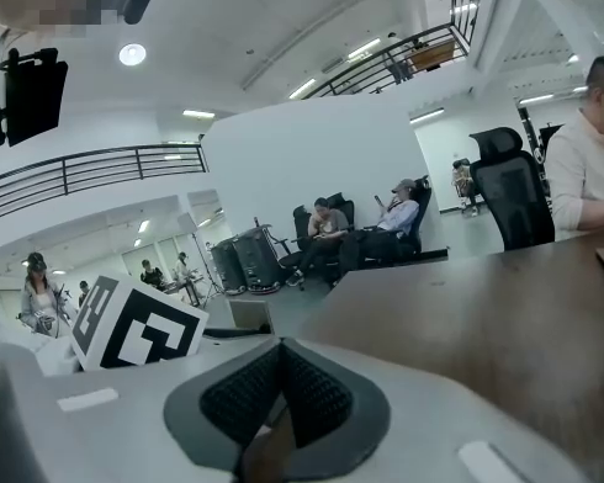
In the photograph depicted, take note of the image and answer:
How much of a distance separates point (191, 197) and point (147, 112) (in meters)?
2.82

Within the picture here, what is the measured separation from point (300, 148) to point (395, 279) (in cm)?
265.2

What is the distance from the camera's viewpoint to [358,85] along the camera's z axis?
347.2 centimetres

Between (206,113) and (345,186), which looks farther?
(206,113)

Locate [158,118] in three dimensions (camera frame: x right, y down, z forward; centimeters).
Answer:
(-409.1, -362.2, 396.3)

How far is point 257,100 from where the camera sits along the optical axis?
19.939 feet

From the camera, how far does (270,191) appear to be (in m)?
3.15

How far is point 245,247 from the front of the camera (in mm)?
2947

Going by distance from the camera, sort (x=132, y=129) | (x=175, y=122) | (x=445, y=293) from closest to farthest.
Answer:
(x=445, y=293) < (x=132, y=129) < (x=175, y=122)

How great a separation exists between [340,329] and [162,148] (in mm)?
5139

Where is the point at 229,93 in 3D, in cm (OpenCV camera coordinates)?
(-238.0, -512.8, 514.9)

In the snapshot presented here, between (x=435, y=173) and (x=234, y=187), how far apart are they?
14.675 ft

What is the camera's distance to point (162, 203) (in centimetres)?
343.9

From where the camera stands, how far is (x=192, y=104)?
427.9cm

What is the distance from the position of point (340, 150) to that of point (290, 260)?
1760 mm

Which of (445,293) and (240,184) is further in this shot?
(240,184)

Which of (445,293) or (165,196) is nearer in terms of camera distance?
(445,293)

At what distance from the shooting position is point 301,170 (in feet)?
9.04

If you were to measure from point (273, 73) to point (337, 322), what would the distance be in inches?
302.77

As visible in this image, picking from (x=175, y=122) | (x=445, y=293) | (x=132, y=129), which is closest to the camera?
(x=445, y=293)

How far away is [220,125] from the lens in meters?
3.47

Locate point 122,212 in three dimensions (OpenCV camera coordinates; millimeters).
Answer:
(-3598, -616, 2803)

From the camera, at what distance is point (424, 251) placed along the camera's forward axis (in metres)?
2.18
